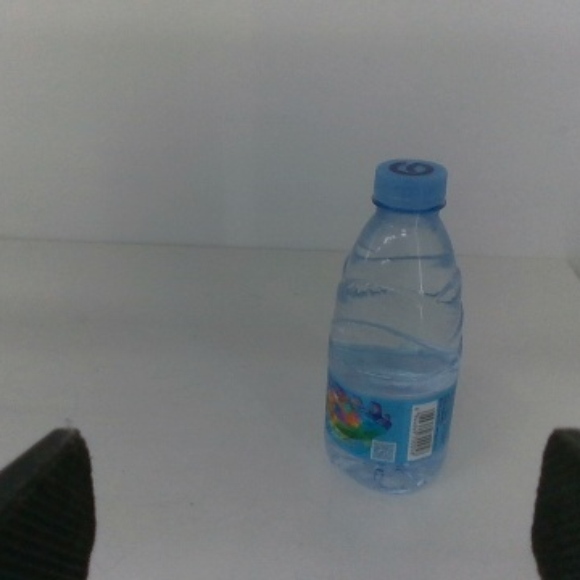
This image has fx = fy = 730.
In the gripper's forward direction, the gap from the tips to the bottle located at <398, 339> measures 8.4 in.
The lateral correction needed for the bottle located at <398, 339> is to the right.
